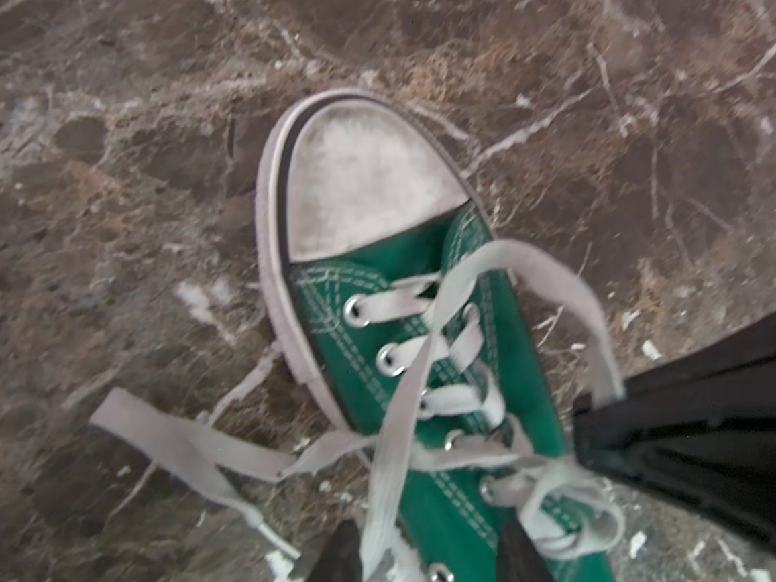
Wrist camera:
Suppose the image is a map with north at the bottom. Is the sneaker north of the scuffed white toe cap at pixel [374, 180]? Answer in JSON.
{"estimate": "yes"}
If pixel rows were numbered from the bottom of the photo upward, which of the sneaker or the scuffed white toe cap at pixel [374, 180] would sit on a lower-numbered row? Answer in JSON.
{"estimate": "the sneaker"}
